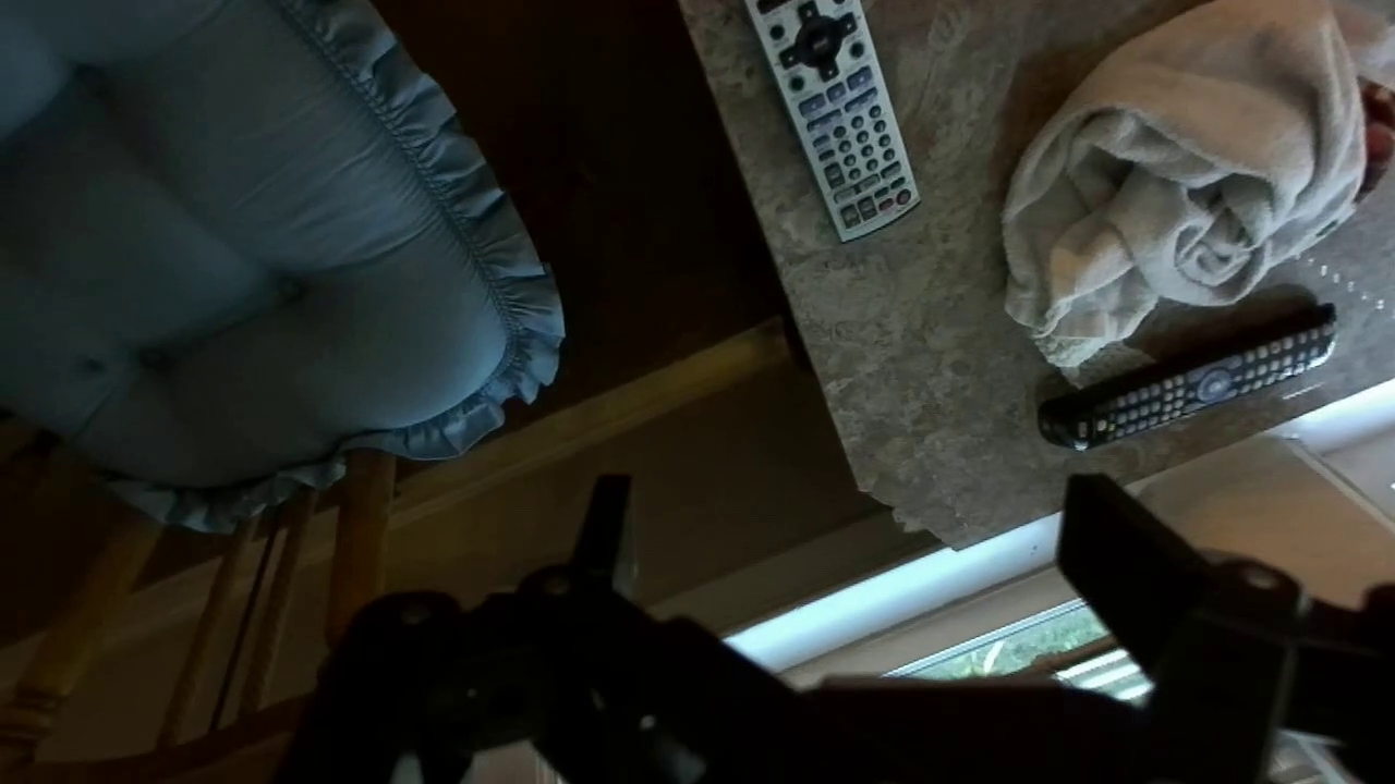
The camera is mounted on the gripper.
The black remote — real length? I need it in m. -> 0.214
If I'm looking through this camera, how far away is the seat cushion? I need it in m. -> 0.554
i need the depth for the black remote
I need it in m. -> 0.556
